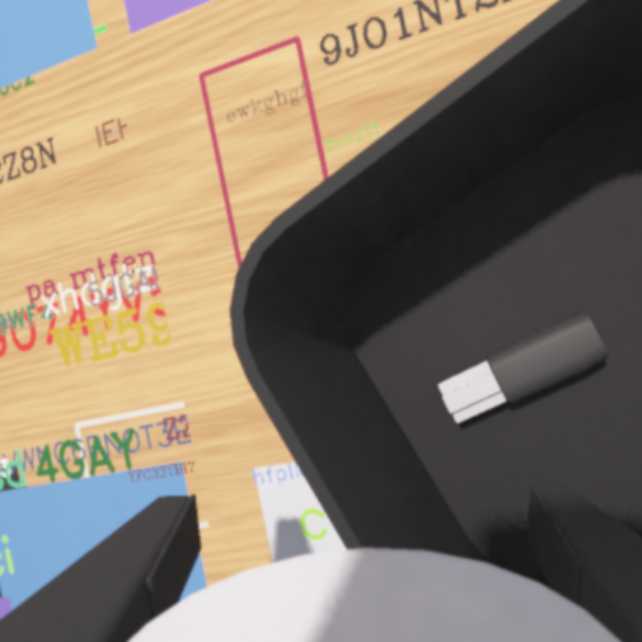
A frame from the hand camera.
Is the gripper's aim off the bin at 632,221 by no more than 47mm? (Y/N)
N

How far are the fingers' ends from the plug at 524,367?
57mm

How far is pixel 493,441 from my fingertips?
54mm

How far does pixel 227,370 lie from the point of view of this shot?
190mm

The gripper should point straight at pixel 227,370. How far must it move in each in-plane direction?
44mm to the left and 11mm up

